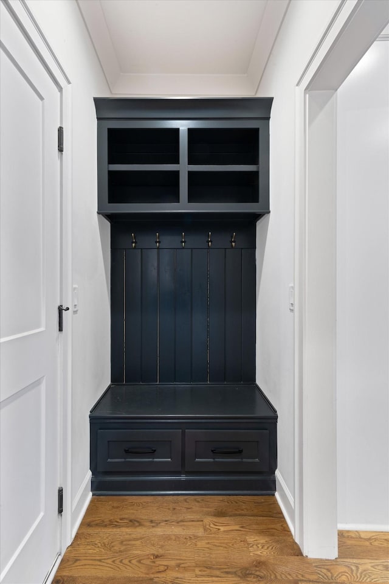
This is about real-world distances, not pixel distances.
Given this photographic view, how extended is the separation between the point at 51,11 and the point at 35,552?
2253 mm

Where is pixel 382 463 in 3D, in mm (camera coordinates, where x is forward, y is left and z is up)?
(1611, -986, -900)

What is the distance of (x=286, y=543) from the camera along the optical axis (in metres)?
1.52

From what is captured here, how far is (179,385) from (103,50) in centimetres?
242

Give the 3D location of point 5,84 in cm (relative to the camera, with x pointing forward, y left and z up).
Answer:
(103, 63, 70)

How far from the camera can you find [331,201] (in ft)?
4.78

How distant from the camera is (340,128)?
1.60 m

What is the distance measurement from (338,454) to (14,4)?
2.36 m

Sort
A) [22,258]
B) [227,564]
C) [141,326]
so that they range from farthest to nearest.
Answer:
[141,326] → [227,564] → [22,258]

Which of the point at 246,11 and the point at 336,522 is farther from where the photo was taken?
the point at 246,11

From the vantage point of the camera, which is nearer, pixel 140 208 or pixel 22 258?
pixel 22 258

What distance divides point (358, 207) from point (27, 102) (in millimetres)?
1578

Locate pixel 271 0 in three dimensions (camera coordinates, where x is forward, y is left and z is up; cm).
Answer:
(170, -42, 161)

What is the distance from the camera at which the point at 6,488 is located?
106 centimetres

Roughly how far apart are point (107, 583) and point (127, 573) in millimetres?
90

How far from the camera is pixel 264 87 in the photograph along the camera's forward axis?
2.15 metres

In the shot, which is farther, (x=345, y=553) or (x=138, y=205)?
(x=138, y=205)

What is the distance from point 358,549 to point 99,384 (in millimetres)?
1706

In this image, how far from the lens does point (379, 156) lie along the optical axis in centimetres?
159

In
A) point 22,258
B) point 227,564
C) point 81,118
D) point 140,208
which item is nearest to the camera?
point 22,258

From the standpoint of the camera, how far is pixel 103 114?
204cm

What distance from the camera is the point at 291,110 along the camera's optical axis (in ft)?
5.33

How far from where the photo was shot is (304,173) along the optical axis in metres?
1.47
